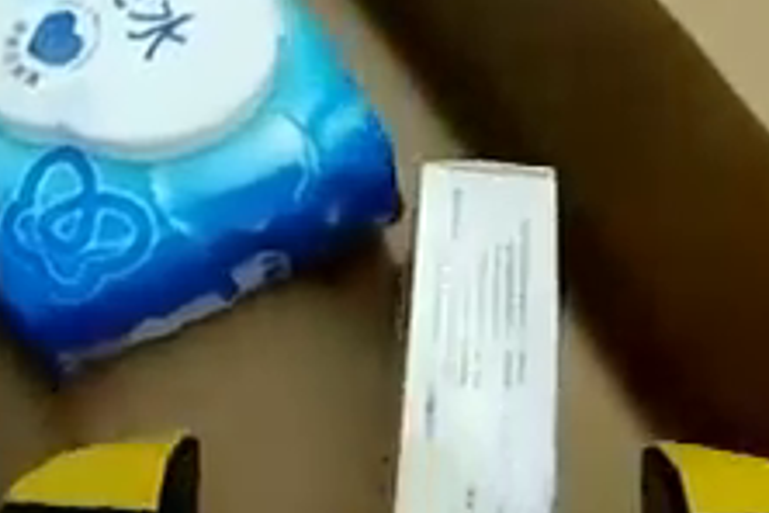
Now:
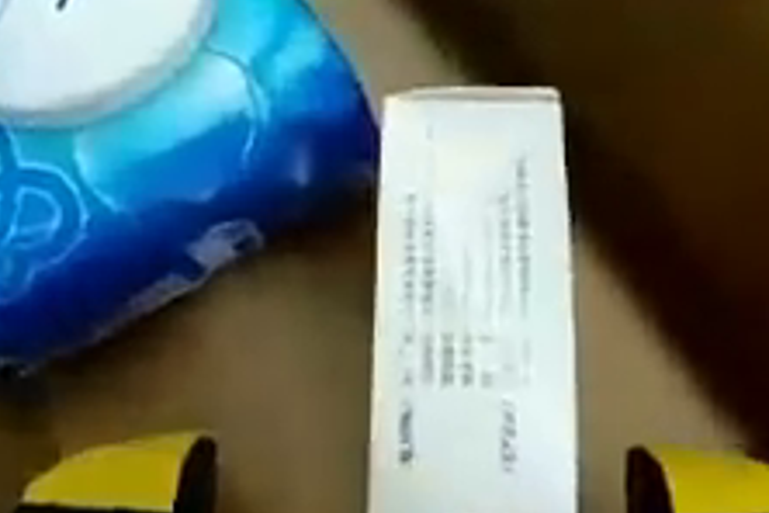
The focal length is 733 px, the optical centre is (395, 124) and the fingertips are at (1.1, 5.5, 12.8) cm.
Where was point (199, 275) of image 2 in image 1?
[233, 294]
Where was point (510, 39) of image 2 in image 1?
[512, 122]
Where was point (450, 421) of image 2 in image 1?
[461, 429]
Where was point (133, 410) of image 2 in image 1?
[166, 406]
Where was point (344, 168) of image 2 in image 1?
[368, 215]
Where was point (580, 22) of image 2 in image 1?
[571, 115]
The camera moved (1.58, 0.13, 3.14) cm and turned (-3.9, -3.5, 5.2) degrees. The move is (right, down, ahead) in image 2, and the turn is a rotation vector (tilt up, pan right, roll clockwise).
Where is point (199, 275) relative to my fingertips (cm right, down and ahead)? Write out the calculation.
Same point in image 1: (233, 294)
Lens distortion: small
Without the rotation = (233, 294) rotated by (3.9, 3.5, -5.2) degrees = (295, 252)
Disparity in x = 295 - 199 = 96 px
Pixels from centre = 295 - 395 = -100 px
Depth = (focal length * move right - pixels from centre * move ahead) / disparity = (733 * 1.58 - (-100) * 3.14) / 96 = (1158.14 - (-314)) / 96 = 1472.14 / 96 = 15.3 cm
Right of the camera: about -4.3 cm
Down from the camera: about 3.3 cm
From the fingertips = (right, down, depth) - fingertips = (-4.3, 3.3, 15.3) - (1.1, 5.5, 12.8) = (-5.4, -2.2, 2.5) cm
Is that point where the fingertips would close? no
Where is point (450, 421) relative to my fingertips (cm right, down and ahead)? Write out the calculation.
Same point in image 1: (461, 429)
Lens distortion: large, but it mostly cancels out here
Without the rotation = (461, 429) rotated by (3.9, 3.5, -5.2) degrees = (529, 365)
Disparity in x = 529 - 450 = 79 px
Pixels from centre = 529 - 395 = 134 px
Depth = (focal length * move right - pixels from centre * move ahead) / disparity = (733 * 1.58 - 134 * 3.14) / 79 = (1158.14 - 420.76) / 79 = 737.38 / 79 = 9.3 cm
Right of the camera: about 0.8 cm
Down from the camera: about 4.0 cm
From the fingertips = (right, down, depth) - fingertips = (0.8, 4.0, 9.3) - (1.1, 5.5, 12.8) = (-0.3, -1.5, -3.5) cm
Is that point where the fingertips would close? maybe
